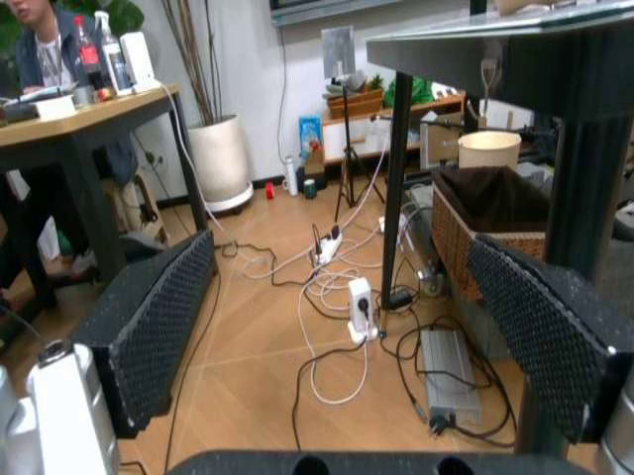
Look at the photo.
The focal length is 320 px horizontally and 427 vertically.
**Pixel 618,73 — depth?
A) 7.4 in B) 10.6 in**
A

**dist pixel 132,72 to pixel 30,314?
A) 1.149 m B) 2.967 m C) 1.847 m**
A

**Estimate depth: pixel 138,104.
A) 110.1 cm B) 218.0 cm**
A

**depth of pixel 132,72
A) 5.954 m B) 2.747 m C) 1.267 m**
C

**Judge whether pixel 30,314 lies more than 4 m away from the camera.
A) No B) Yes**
A

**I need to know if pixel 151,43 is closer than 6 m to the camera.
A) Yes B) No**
A

